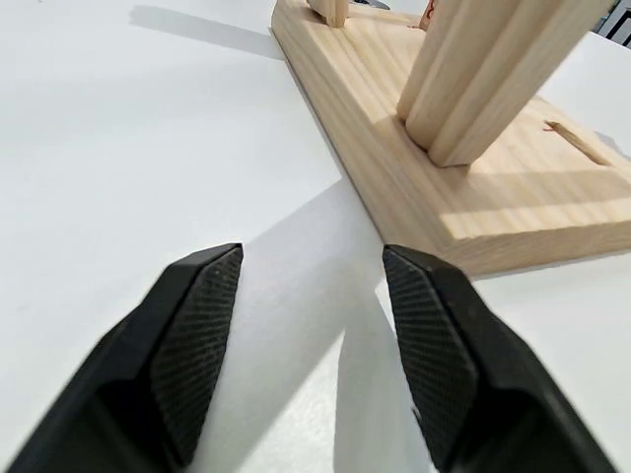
Guess how far point (370, 287) is from the lens. [metres] Round it. Answer in a sentence. I'd say 0.11 m.
If you stretched a string from point (370, 287) straight to point (497, 162), how long would it be (metres)? Round it. Answer in a sentence. It's about 0.09 m.
Taking depth into account, what's the distance between point (236, 220) and point (262, 408) (metres)? Round it. Answer in a sentence. I get 0.07 m.
How far does the camera sit from point (497, 162) (metres)? Round it. Answer in a sentence. I'd estimate 0.14 m.
